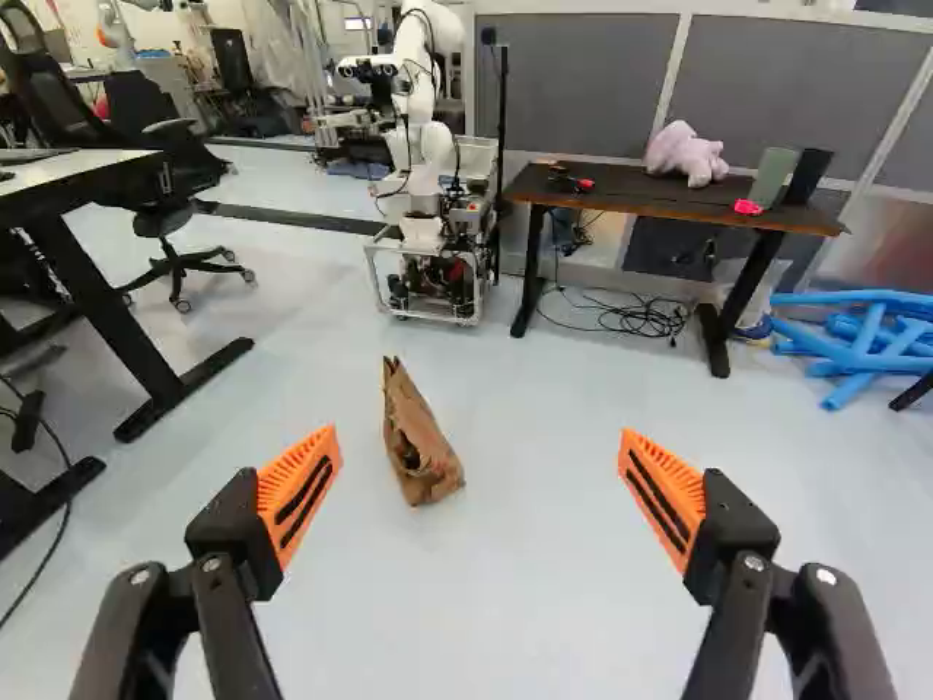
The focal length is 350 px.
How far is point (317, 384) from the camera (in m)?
1.400
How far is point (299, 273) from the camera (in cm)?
211.1
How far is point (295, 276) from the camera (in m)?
2.082
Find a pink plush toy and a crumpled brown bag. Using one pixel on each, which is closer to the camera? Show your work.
Pink plush toy: at (685, 153), depth ≈ 129.0 cm
Crumpled brown bag: at (419, 442), depth ≈ 86.1 cm
Depths: 86.1 < 129.0
Closer: crumpled brown bag
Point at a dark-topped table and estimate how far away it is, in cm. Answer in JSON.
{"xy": [652, 199], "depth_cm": 122.6}
